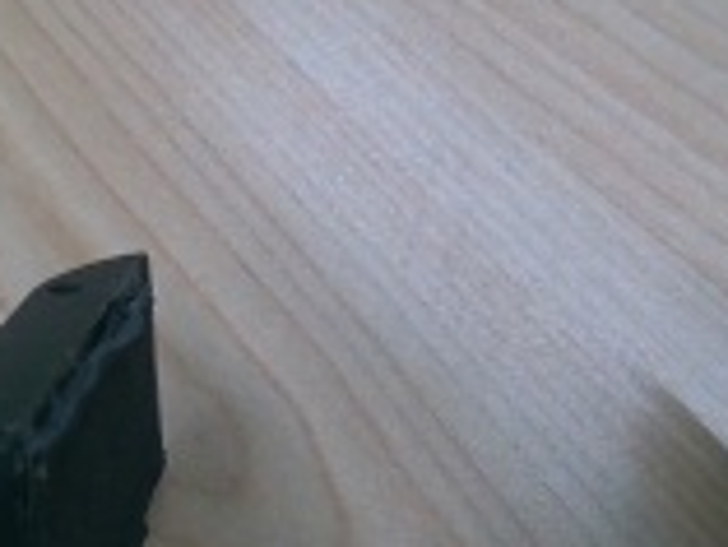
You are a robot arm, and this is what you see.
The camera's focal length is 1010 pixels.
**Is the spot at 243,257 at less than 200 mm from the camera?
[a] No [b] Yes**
b

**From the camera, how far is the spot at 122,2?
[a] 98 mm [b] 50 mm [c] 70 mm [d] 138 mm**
d

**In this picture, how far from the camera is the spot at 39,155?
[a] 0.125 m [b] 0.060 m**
a

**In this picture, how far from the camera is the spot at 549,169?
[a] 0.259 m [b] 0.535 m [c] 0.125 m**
c

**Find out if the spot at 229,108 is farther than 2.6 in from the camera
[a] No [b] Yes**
b

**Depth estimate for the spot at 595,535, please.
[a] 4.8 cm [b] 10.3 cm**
b

